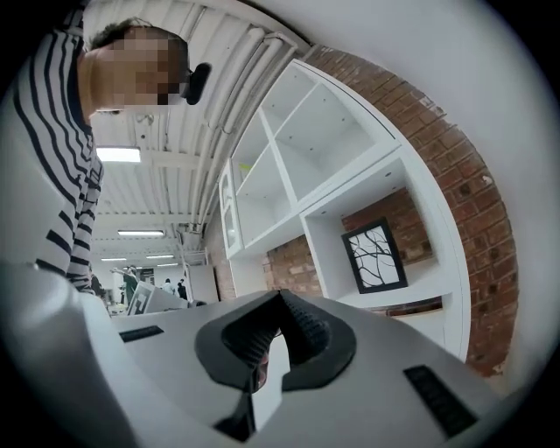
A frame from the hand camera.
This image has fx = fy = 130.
Find the depth of the point at (x=211, y=263). Use cm. Leave out the unit.
Answer: 289.8
Quick one: depth of the point at (x=171, y=225) (cm)? Leave out the unit.
Answer: 319.9
Distance to the point at (x=253, y=233) exceeds distance to the point at (x=332, y=248) by how much (cm)? Leave out the unit.
Answer: 35.0
What is the distance between the camera and the point at (x=275, y=162) (cm)? Leave out the unit.
Answer: 57.8
From where this photo was taken, how far away is the point at (x=371, y=136) (cm)? Leave out the unit.
Answer: 34.5
Tell me the distance between the point at (x=253, y=233) and the point at (x=171, y=225). Use cm. Leave out the unit.
Answer: 392.0
Range to the point at (x=173, y=127) (cm)? Leave out the unit.
Answer: 119.5
